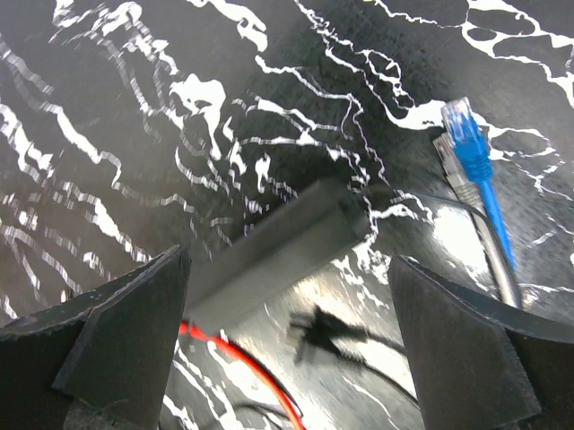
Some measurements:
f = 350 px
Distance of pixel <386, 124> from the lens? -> 20.4 cm, roughly.
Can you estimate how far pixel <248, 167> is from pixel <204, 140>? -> Close to 3.6 cm.
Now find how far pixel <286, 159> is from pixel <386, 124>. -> 6.4 cm or so.
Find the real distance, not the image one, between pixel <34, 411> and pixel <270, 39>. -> Straight line: 21.0 cm.
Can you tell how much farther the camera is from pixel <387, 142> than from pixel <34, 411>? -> That's about 14.1 cm.
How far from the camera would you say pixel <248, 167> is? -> Pixel <248, 167> sits about 23.1 cm away.
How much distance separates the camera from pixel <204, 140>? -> I'd estimate 23.6 cm.
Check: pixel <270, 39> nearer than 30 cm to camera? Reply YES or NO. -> YES
